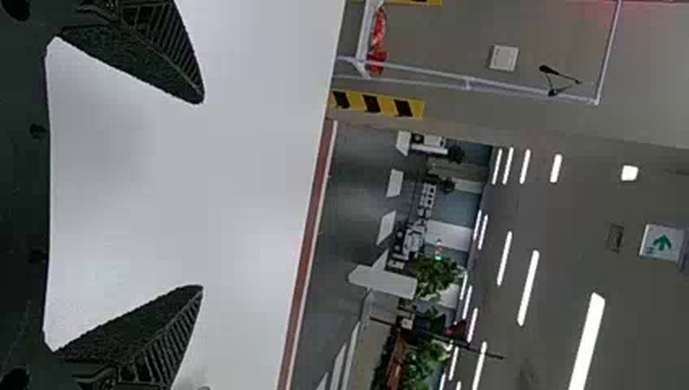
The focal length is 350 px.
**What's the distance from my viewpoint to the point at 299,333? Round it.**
Roughly 3.3 m from the viewpoint.

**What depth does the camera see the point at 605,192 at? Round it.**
I'd say 3.8 m.

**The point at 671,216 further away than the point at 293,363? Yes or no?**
No

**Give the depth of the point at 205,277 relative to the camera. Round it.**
The depth is 0.3 m.

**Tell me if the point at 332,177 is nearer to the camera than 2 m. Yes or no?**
No

